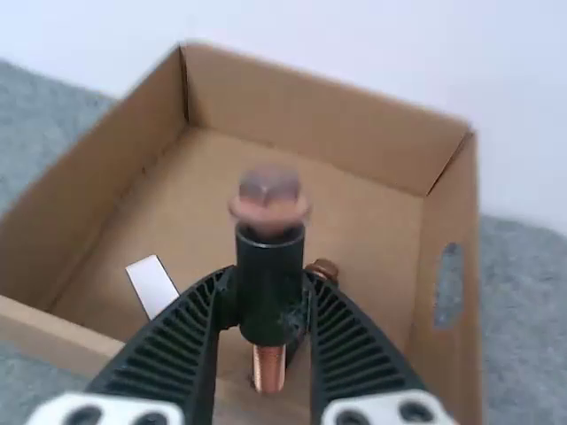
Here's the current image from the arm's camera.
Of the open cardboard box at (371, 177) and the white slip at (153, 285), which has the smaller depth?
The white slip
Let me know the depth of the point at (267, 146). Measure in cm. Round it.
30 centimetres
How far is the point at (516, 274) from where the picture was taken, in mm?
276 millimetres
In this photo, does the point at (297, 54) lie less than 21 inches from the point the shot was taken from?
Yes
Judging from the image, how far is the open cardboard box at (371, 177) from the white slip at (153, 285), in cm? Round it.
17 centimetres
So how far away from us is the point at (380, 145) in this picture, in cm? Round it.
27 centimetres
